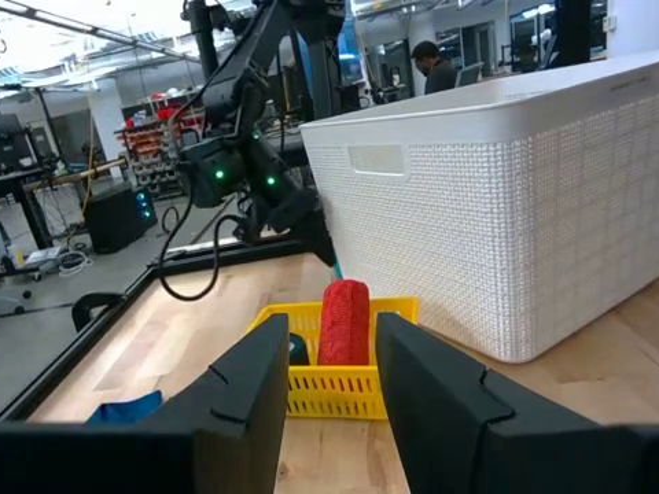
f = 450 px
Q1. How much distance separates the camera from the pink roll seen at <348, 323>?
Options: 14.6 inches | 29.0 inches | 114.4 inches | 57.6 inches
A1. 14.6 inches

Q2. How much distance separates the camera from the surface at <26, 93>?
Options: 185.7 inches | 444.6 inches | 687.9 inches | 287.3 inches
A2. 185.7 inches

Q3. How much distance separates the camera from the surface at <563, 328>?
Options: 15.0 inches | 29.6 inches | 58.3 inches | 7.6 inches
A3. 15.0 inches

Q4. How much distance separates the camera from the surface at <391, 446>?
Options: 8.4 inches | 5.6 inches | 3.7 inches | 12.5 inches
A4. 12.5 inches

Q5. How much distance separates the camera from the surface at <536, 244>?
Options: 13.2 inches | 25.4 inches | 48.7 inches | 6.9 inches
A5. 13.2 inches

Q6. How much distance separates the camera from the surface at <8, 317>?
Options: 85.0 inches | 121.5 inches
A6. 121.5 inches

